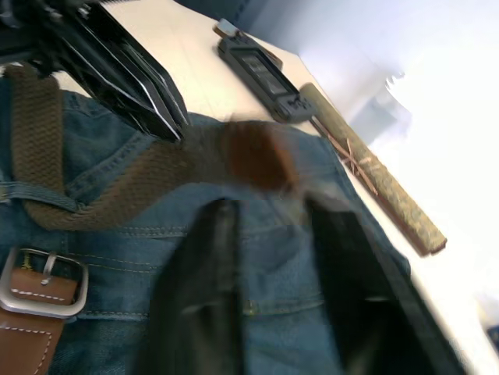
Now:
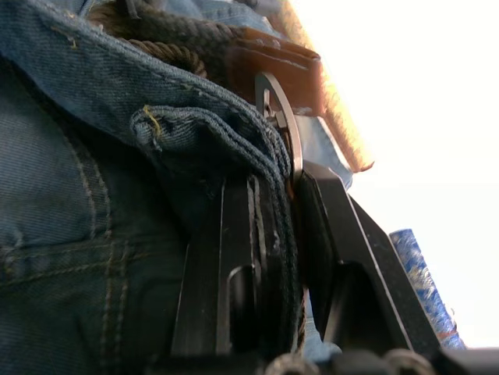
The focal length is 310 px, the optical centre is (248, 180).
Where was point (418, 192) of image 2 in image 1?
out of view
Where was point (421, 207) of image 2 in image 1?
out of view
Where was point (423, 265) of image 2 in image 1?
out of view
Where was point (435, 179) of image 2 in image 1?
out of view
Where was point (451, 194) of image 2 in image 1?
out of view
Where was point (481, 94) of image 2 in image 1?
out of view
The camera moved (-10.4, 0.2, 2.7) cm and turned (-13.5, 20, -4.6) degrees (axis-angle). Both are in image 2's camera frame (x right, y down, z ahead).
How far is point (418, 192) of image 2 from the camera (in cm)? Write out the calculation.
Same point in image 1: out of view, so can't triangulate
Estimated depth ~ 58.1 cm
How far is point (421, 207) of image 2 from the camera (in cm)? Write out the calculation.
Same point in image 1: out of view, so can't triangulate
Estimated depth ~ 58.0 cm
